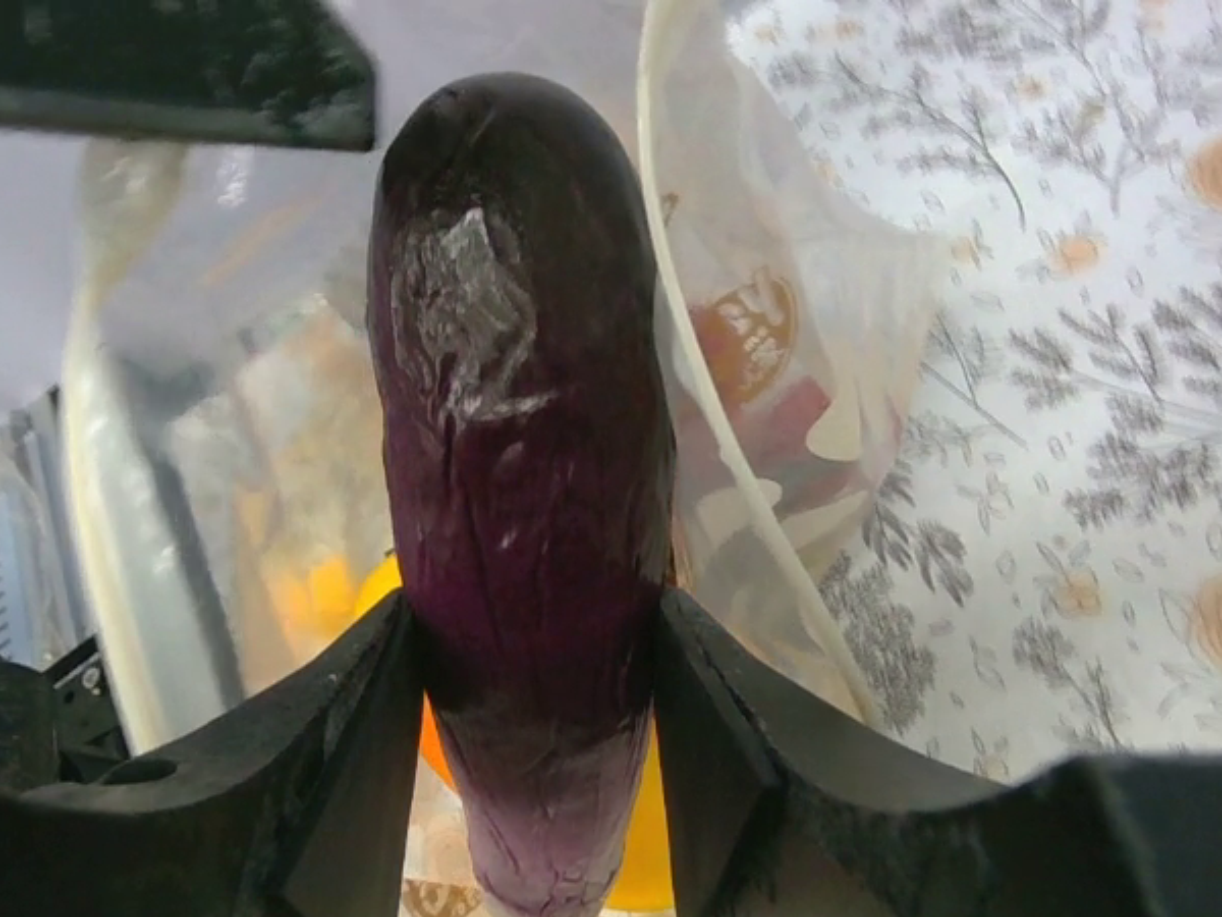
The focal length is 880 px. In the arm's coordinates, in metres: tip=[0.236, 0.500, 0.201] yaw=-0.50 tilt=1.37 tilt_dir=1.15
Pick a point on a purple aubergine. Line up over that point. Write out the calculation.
Purple aubergine: pixel (530, 453)
Where the gripper would land: (537, 607)
Error right in the image: about 0.015 m
Error up in the image: about 0.005 m
Image right, in the arm's axes = (cos(yaw), sin(yaw)) = (cos(-0.50), sin(-0.50)) = (0.878, -0.479)
Image up, in the arm's axes = (-sin(yaw), cos(yaw)) = (0.479, 0.878)
Move = error right * image right + error up * image up = 0.015 * (0.878, -0.479) + 0.005 * (0.479, 0.878) = (0.016, -0.003) m
Goal = tip + move = (0.236, 0.500) + (0.016, -0.003) = (0.252, 0.497) m
Length of the move = sqrt(0.016^2 + (-0.003)^2) = 0.016 m
Lined up to begin with (within 0.02 m)? 0.016 < 0.02, so yes
